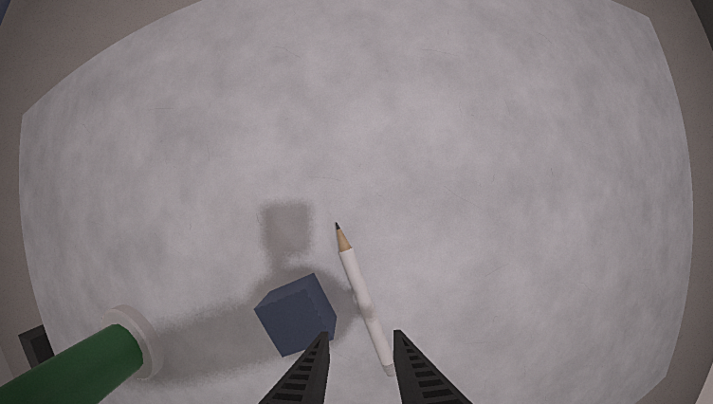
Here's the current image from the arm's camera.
i need the depth for the marker seen at (x=365, y=303)
I need it in m.
0.216 meters

Tell me if the cube seen at (x=296, y=315) is beyond 0.3 meters from the camera. Reply YES or NO.
NO

What distance is the point at (x=554, y=293) from the camera at, in m?
0.228 meters

